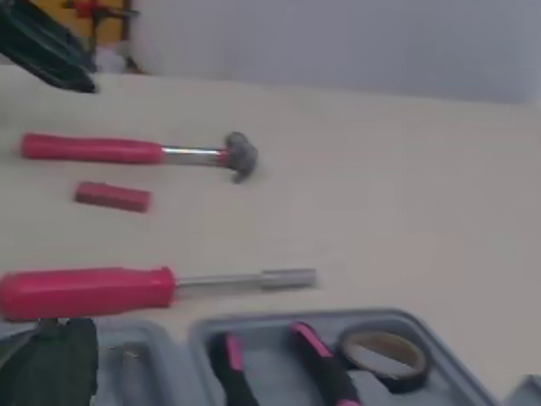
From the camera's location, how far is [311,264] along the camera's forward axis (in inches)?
16.52

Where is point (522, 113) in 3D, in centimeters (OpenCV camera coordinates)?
(32.8, -11.5, 89.5)

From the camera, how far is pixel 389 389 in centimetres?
30.1

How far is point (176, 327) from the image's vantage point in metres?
0.334

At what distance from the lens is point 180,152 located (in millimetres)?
541

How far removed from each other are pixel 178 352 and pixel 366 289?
0.485ft

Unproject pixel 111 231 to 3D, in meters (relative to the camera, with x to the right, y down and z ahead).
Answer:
(-0.096, 0.018, 0.422)

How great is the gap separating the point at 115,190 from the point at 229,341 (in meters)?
0.186

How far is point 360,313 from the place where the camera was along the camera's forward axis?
337 millimetres

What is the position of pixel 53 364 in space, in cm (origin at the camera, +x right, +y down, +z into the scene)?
(-2.6, 1.9, 8.2)

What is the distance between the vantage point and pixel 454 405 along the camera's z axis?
0.959ft

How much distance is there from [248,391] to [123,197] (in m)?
0.209

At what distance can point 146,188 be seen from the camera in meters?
0.484

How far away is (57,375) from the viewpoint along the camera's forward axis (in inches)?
3.27

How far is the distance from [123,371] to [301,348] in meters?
0.079

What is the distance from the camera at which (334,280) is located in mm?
406
